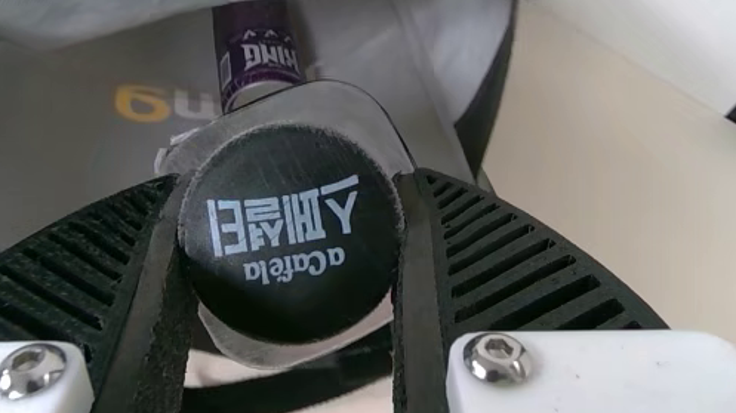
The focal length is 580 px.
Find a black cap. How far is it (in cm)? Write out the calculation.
Position in the image: (290, 215)
Edge pixels: (181, 234), (400, 234)
Size in pixels = 400 - 181 = 219 px
Real size ≈ 3.6 cm
Depth = focal length * real size / size in pixels = 580 * 3.6 / 219 = 9.5 cm
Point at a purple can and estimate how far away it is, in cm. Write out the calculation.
Position in the image: (258, 62)
Edge pixels: (218, 60), (296, 43)
Size in pixels = sqrt((296 - 218)^2 + (60 - 43)^2) = 80 px
Real size ≈ 5.2 cm
Depth = focal length * real size / size in pixels = 580 * 5.2 / 80 = 37.7 cm
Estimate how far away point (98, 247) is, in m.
0.093
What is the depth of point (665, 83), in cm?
43.4
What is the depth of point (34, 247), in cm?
9.0
